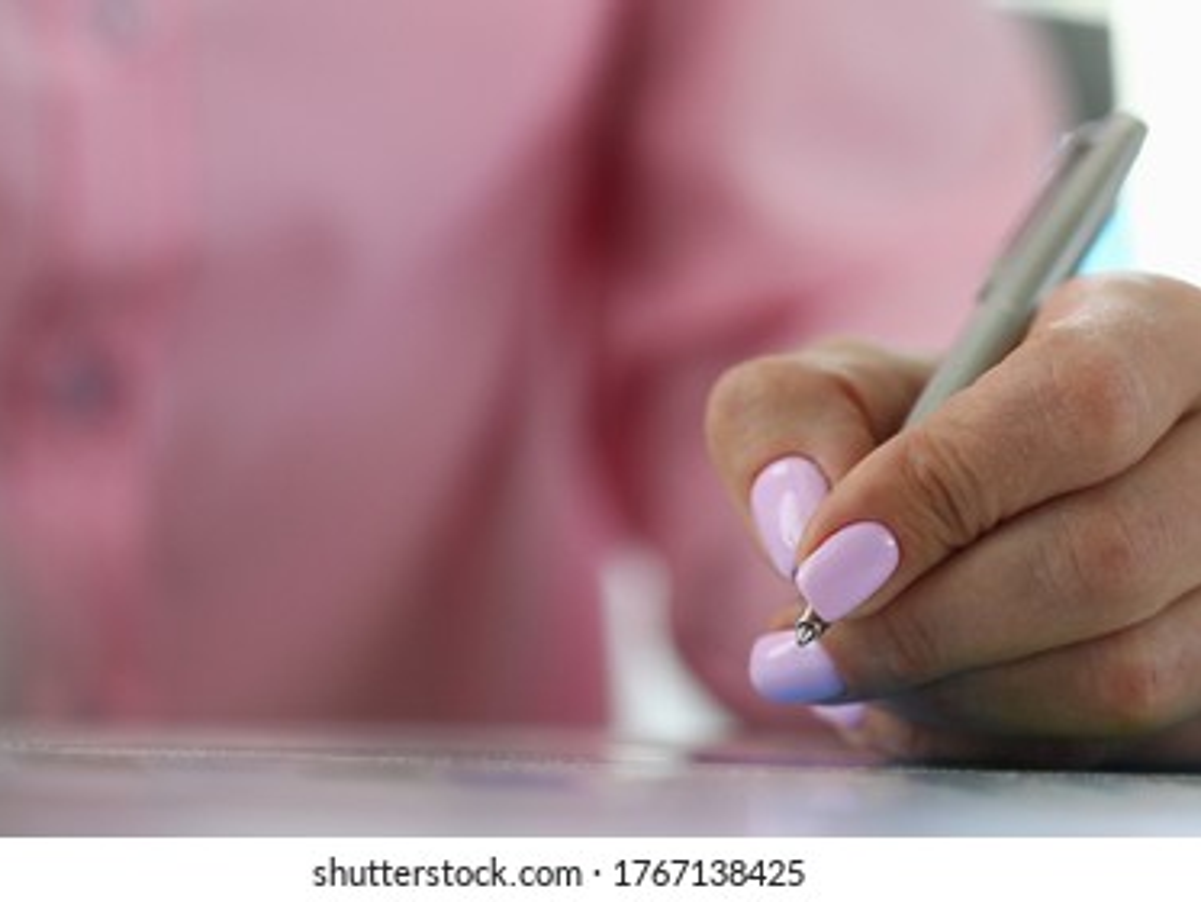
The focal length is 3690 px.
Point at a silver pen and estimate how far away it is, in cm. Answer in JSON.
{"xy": [1028, 268], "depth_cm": 58.6}
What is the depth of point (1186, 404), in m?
0.574
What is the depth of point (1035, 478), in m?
0.558
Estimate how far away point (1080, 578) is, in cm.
56.9
